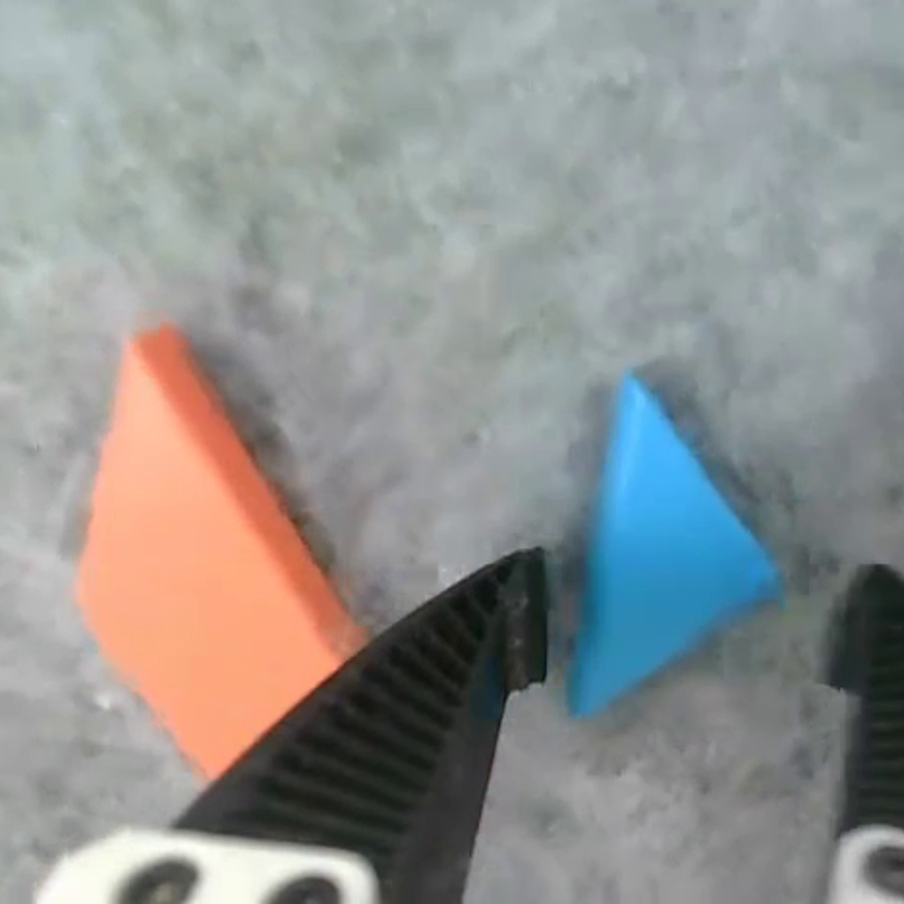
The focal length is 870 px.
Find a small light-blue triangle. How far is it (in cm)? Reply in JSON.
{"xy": [651, 543], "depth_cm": 12.3}
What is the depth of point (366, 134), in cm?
10.3
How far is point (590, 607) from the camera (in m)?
0.126
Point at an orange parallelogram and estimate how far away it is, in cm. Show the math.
Position in the image: (190, 559)
Endpoints: (84, 612), (277, 494)
Size in the image = √((277 - 84)² + (612 - 494)²) = 226 px
Real size ≈ 3.0 cm
Distance from the camera = focal length · real size / size in the image = 870 · 3.0 / 226 = 11.5 cm
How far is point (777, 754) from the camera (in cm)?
14.4
